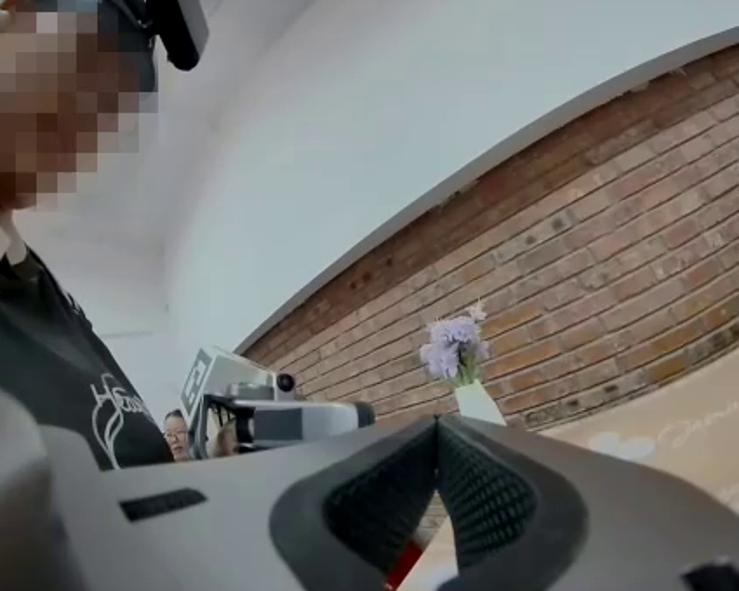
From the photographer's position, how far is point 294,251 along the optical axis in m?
1.070

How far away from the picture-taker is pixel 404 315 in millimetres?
911

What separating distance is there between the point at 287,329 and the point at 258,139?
1014 millimetres

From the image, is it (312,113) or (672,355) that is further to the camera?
(312,113)

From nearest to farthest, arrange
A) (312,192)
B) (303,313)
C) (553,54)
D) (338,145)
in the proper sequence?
1. (553,54)
2. (338,145)
3. (312,192)
4. (303,313)

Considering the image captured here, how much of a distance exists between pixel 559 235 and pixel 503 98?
40.4 cm

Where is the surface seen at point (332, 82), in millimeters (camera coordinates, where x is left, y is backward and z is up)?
(194, -928, 869)

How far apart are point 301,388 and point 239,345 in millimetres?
454

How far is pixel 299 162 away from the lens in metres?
1.040

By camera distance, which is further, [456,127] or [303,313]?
[303,313]

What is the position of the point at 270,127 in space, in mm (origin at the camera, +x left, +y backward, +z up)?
(541, -1219, 837)

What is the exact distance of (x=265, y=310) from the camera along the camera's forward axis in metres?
1.249

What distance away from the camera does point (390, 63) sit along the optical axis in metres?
0.747

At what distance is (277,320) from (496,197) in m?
1.105

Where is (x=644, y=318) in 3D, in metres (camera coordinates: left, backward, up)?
(-0.675, -0.432, -0.068)

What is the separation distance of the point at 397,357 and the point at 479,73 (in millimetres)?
952

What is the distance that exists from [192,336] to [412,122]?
2.303m

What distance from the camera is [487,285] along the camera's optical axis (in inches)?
28.06

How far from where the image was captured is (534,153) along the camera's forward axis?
0.596 metres

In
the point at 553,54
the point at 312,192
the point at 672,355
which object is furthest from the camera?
the point at 312,192

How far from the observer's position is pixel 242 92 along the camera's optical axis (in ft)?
5.083

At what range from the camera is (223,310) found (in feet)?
5.219

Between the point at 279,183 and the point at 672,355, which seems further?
the point at 279,183
